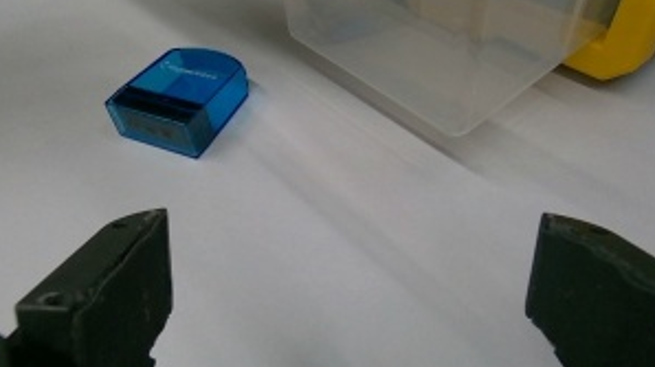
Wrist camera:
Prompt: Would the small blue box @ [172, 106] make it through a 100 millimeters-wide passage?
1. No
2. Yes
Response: 2.

